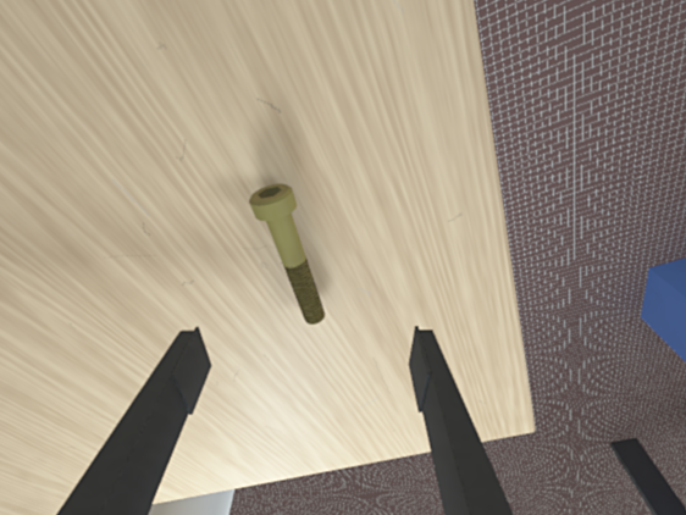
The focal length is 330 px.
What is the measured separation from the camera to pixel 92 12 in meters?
0.091

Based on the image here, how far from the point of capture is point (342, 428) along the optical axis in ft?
0.734

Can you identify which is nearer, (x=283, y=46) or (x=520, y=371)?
(x=283, y=46)

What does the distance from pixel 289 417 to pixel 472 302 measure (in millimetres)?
142

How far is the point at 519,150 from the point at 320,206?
85.3 cm

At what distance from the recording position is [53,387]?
0.639 ft

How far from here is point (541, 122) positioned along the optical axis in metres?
0.771

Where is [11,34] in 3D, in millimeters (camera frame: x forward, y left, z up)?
(94, 94, 63)

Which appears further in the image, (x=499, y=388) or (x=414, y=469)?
(x=414, y=469)

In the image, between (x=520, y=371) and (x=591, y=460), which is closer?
(x=520, y=371)

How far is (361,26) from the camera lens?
0.304 feet

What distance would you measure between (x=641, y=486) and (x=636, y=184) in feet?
5.131

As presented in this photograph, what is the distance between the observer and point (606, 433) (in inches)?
64.58

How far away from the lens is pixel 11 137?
0.111m

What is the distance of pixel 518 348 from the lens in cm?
17.4

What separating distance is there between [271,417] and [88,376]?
10.9cm

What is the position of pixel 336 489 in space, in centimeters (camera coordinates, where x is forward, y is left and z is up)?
(204.8, 4.1, -145.8)
